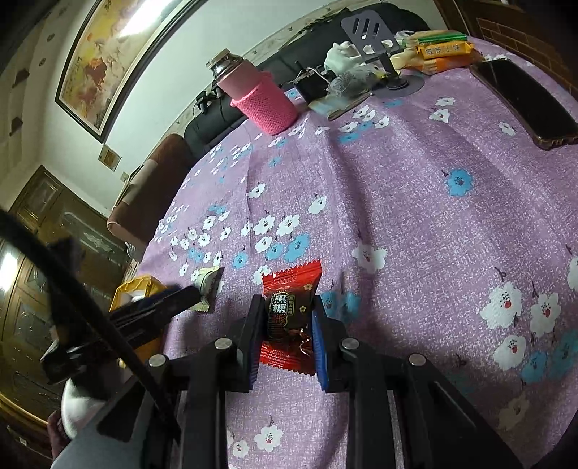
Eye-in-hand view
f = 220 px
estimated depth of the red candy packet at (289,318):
11 cm.
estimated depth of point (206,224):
30 cm.
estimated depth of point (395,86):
22 cm.
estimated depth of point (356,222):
15 cm.
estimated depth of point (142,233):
121 cm.
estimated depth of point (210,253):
28 cm.
